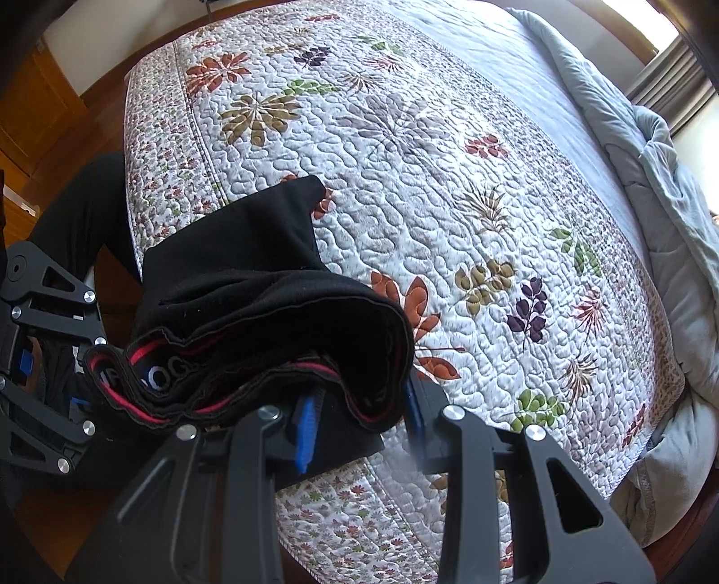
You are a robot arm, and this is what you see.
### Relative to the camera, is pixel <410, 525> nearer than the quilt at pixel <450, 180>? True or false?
true

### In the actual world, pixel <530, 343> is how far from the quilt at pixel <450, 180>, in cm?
around 24.2 cm

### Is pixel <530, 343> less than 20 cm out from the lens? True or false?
false

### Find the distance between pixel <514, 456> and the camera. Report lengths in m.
around 0.061 m

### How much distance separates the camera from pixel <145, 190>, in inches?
around 12.0 in

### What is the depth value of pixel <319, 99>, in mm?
around 362 mm

